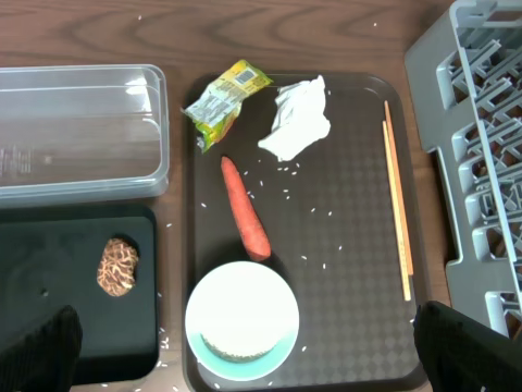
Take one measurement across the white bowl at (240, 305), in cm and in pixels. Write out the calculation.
Physical span ≈ 11.9 cm
Opposite edges: (185, 321), (298, 321)
Span in the image = 298 − 185 = 113 px
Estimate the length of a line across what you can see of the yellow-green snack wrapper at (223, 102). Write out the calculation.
Physical span ≈ 5.6 cm
Opposite edges: (207, 86), (237, 116)
Span in the image = √((237 − 207)² + (116 − 86)²) = 42 px
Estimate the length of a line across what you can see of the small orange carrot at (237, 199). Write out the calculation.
Physical span ≈ 13.5 cm
Opposite edges: (221, 160), (263, 260)
Span in the image = √((263 − 221)² + (260 − 160)²) = 108 px
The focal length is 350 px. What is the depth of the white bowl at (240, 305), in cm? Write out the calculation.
Distance from the camera = focal length × physical span ÷ span in the image = 350 × 11.9 ÷ 113 = 36.9 cm
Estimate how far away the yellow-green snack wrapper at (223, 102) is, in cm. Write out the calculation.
Distance from the camera = focal length × physical span ÷ span in the image = 350 × 5.6 ÷ 42 = 46.7 cm
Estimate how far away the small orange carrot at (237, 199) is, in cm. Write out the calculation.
Distance from the camera = focal length × physical span ÷ span in the image = 350 × 13.5 ÷ 108 = 43.8 cm
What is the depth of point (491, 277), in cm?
38.4
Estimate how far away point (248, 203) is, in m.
0.431
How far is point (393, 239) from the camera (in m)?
0.454
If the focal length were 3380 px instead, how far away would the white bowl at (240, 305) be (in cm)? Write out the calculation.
Distance from the camera = focal length × physical span ÷ span in the image = 3380 × 11.9 ÷ 113 = 355.9 cm
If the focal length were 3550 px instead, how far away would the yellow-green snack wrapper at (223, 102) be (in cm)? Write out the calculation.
Distance from the camera = focal length × physical span ÷ span in the image = 3550 × 5.6 ÷ 42 = 473.3 cm
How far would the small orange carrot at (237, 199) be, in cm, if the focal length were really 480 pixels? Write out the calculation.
Distance from the camera = focal length × physical span ÷ span in the image = 480 × 13.5 ÷ 108 = 60.0 cm
